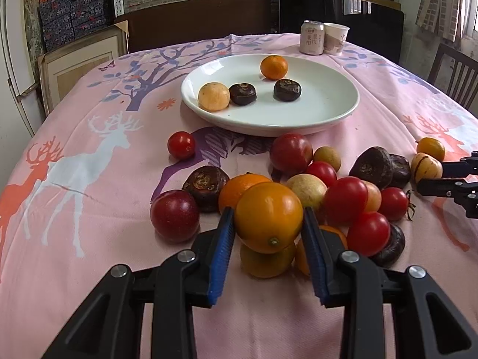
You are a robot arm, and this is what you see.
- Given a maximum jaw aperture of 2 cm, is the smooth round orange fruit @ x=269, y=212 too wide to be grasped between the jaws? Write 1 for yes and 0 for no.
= 1
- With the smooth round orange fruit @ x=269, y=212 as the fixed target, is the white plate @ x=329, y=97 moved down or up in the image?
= down
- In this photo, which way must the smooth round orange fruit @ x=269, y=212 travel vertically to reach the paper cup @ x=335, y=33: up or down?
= up
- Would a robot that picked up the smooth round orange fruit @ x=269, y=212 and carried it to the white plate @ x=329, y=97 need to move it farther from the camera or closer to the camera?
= farther
